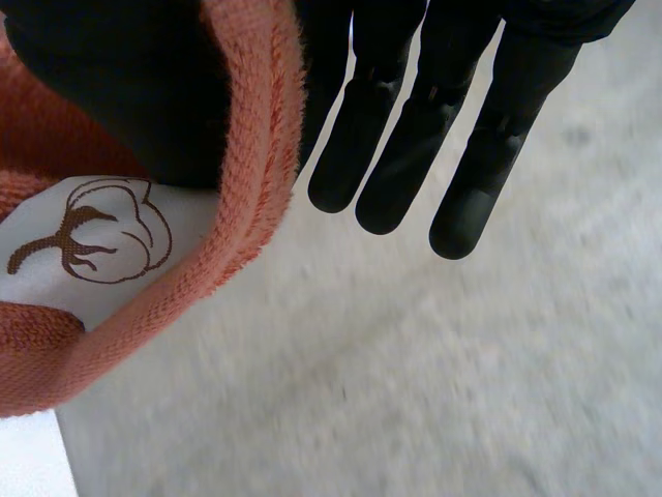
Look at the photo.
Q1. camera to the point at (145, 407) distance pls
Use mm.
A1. about 665 mm

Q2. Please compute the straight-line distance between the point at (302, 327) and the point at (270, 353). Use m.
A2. about 0.066 m

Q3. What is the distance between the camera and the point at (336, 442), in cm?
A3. about 60.0 cm

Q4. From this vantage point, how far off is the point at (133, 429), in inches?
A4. about 25.9 in

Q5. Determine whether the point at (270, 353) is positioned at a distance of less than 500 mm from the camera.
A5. no

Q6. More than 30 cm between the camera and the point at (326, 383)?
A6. yes

